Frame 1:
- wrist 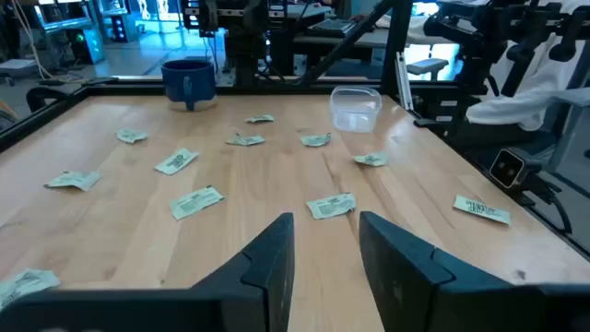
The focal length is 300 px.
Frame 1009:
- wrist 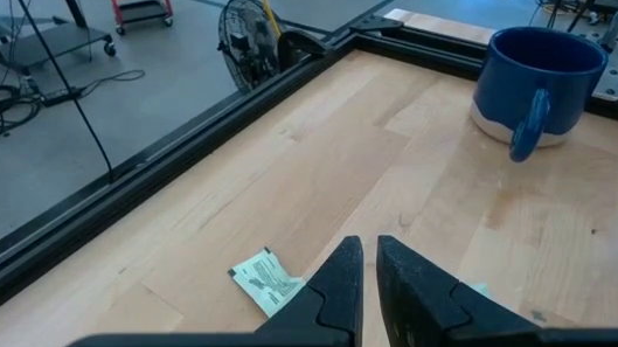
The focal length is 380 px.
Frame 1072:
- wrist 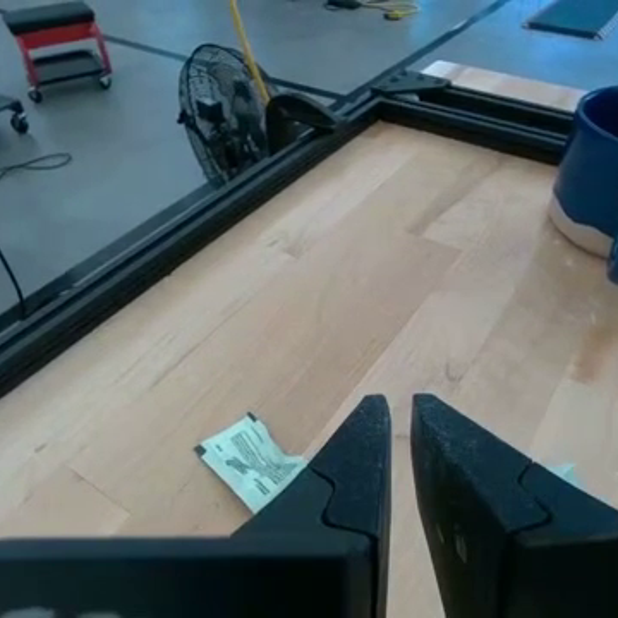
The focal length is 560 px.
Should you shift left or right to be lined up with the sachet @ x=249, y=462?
left
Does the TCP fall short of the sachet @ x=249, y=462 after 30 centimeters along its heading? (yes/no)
no
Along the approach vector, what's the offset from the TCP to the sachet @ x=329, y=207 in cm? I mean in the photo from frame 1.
23 centimeters
